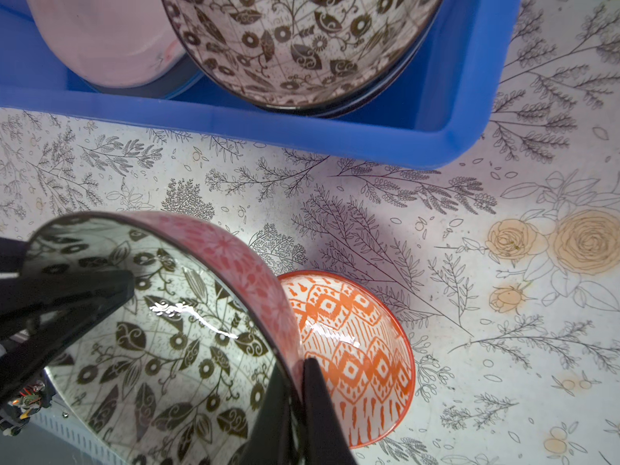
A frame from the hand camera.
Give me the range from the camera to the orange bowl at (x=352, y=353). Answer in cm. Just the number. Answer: 21.4
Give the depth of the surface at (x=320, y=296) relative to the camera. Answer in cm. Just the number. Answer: 21.3
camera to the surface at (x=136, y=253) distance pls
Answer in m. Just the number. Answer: 0.115
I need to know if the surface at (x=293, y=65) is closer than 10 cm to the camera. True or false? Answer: false
